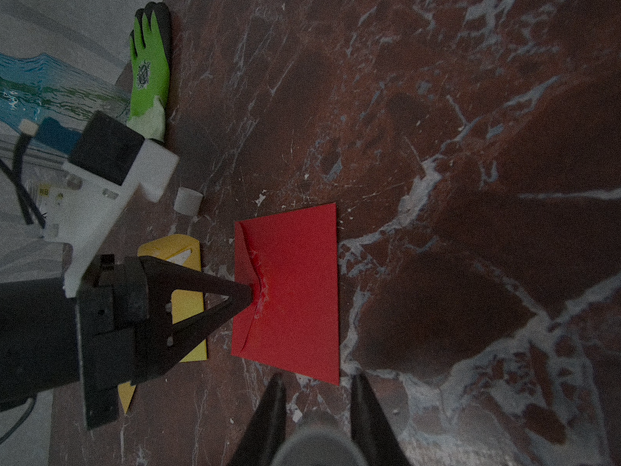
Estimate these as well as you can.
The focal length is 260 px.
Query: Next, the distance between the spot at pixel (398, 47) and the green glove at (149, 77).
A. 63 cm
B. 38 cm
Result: B
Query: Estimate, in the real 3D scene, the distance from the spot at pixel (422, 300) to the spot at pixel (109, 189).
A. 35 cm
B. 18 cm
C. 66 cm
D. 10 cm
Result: B
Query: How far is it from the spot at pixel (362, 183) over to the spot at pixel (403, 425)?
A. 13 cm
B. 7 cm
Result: A
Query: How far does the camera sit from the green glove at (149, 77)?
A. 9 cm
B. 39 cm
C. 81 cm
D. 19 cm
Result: B
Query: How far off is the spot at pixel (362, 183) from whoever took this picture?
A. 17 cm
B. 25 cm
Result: A
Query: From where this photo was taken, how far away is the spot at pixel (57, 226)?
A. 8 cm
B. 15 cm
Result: B
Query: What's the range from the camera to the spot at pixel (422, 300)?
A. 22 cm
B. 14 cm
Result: B
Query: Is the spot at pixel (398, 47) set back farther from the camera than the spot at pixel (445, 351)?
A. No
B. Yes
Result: B
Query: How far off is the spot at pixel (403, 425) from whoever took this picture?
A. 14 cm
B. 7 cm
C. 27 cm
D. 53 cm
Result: A
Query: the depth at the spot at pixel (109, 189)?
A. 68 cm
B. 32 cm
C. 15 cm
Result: C
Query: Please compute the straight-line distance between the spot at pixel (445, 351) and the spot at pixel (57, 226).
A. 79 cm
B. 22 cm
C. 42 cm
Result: B
